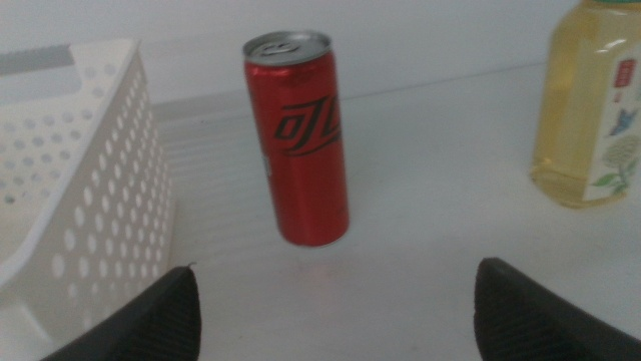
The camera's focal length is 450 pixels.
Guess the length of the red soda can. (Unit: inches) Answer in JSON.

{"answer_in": 5.8}

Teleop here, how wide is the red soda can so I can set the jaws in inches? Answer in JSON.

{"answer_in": 2.0}

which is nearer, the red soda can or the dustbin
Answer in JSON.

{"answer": "dustbin"}

